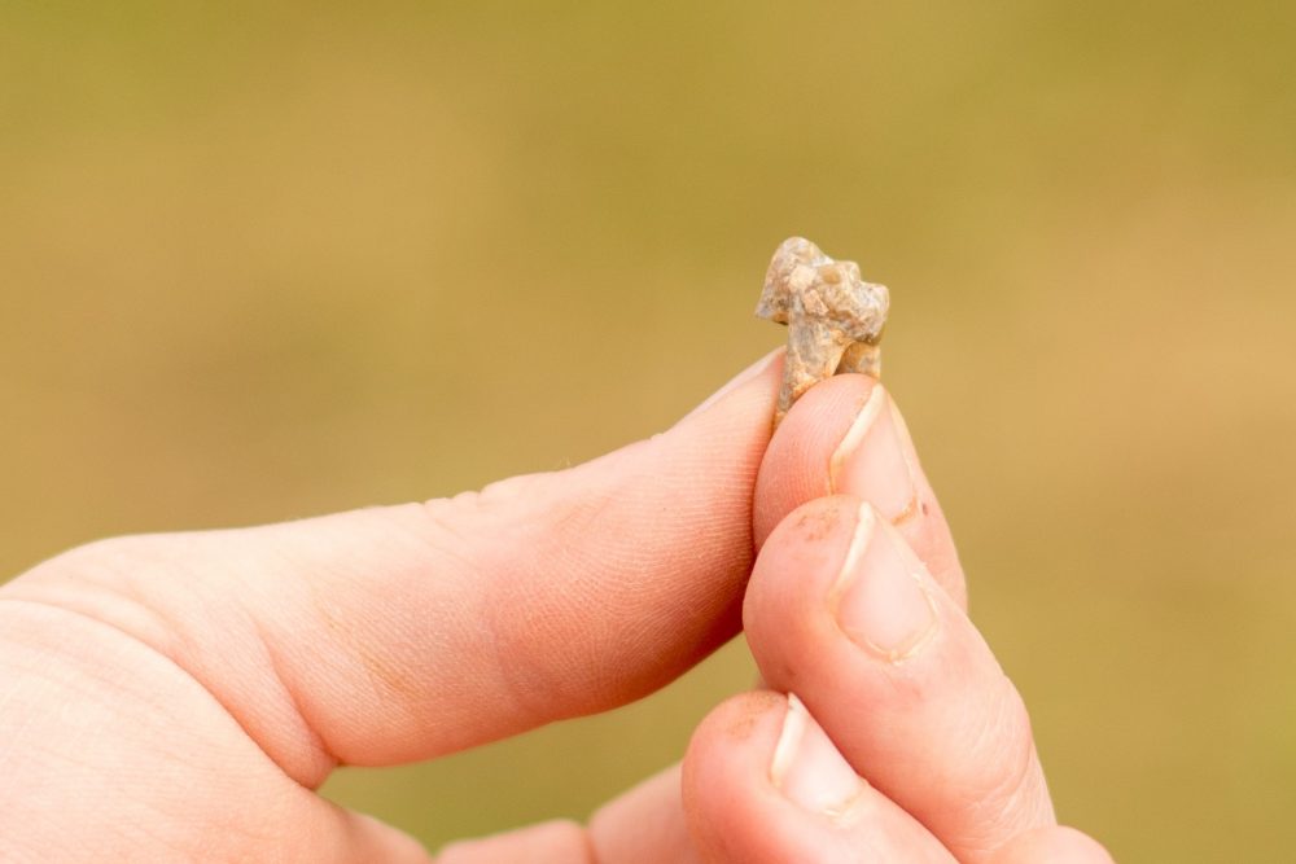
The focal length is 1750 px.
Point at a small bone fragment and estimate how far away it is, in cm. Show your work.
Location: (822, 318)
Opposite edges: (806, 240), (832, 373)
Span in the image = sqrt((832 - 806)^2 + (373 - 240)^2) = 136 px
Actual span: about 1.0 cm
Distance from the camera = focal length * actual span / span in the image = 1750 * 1.0 / 136 = 12.9 cm
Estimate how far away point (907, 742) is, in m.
0.12
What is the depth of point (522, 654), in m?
0.13
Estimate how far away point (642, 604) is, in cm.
13.0
